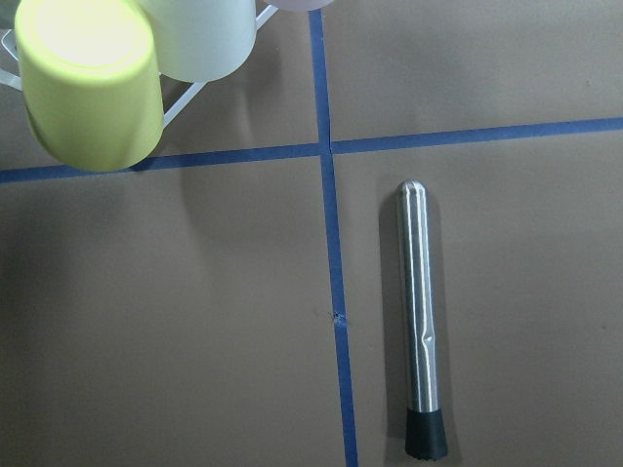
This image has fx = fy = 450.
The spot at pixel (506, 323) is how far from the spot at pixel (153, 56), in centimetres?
30.7 centimetres

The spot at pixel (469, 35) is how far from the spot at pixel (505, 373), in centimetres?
26.3 centimetres

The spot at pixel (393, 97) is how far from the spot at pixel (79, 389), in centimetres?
33.5 centimetres

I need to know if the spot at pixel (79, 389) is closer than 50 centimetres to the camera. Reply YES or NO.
YES

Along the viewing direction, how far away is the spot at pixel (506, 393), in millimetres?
355 millimetres

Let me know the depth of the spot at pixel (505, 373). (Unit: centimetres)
35.5 centimetres

